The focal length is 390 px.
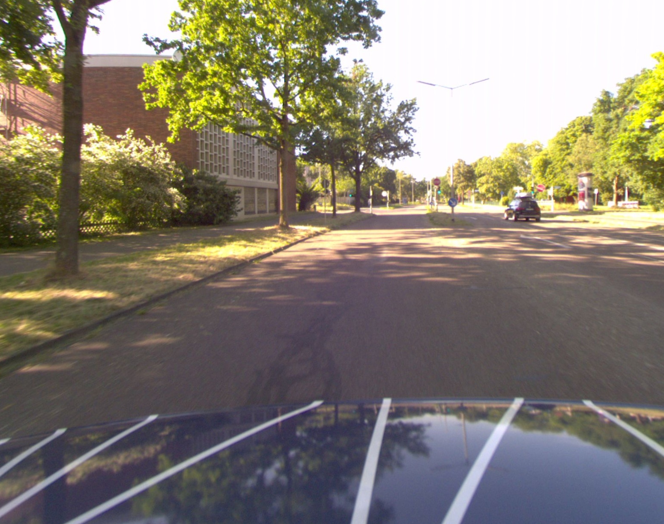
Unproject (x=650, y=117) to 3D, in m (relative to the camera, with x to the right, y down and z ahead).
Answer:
(21.09, -9.35, 21.92)

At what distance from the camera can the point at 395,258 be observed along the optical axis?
10.9m

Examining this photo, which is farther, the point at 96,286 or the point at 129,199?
the point at 129,199

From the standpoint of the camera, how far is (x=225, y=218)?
81.8ft

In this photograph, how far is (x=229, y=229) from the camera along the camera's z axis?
23081 millimetres

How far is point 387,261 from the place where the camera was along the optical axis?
1067 centimetres

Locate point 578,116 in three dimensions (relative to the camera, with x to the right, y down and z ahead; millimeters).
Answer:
(48723, -28172, 67493)

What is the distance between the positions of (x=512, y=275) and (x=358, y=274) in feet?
11.1

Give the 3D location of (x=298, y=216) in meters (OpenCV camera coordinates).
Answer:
(-2.86, -4.43, 37.23)

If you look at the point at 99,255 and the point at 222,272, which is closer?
the point at 222,272

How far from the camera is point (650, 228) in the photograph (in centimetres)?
1866

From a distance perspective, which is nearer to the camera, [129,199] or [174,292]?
[174,292]

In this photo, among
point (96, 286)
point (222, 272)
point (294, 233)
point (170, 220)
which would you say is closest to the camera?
point (96, 286)

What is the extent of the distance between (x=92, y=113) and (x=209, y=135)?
6.41 meters

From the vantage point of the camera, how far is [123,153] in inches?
696

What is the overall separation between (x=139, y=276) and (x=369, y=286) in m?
4.95

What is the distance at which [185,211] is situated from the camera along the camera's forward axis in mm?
22885

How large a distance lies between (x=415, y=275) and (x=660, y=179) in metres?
39.5

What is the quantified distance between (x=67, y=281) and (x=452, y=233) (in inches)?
567

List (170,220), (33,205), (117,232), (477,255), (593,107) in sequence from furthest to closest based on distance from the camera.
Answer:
1. (593,107)
2. (170,220)
3. (117,232)
4. (33,205)
5. (477,255)

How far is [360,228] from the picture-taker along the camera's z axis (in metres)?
23.8

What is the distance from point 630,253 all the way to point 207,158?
81.0 ft

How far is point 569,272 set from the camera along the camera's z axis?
8.02 meters
